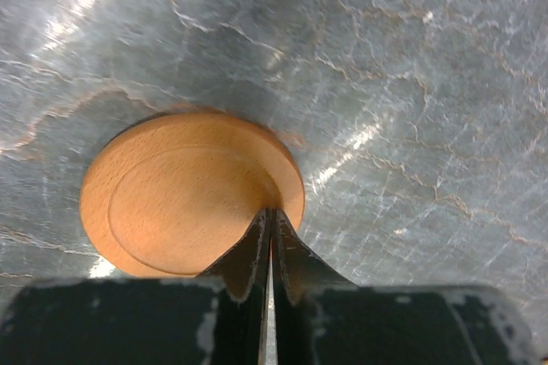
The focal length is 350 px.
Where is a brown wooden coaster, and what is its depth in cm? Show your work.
Location: (183, 178)
Edges: (89, 236), (282, 145)
Span in pixels = √((282 − 89)² + (236 − 145)²) = 213 px
True span ≈ 8.3 cm
Distance = focal length × true span / span in pixels = 350 × 8.3 / 213 = 13.6 cm
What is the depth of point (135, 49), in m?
0.11
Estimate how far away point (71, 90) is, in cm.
11.2
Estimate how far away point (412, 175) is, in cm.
16.2
